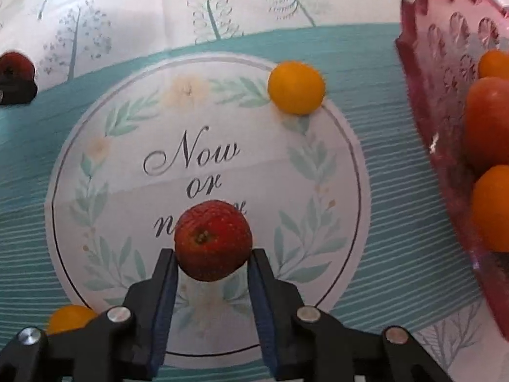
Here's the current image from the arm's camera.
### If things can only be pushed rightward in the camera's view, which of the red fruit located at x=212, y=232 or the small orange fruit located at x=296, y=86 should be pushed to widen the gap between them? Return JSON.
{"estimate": "the small orange fruit"}

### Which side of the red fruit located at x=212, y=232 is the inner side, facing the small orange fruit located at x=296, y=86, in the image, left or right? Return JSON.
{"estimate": "right"}

